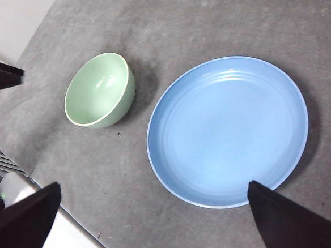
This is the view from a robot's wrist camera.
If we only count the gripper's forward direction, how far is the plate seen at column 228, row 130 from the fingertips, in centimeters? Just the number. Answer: 20.1
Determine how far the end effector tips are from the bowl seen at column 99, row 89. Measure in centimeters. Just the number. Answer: 39.1
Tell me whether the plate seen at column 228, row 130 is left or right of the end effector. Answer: right
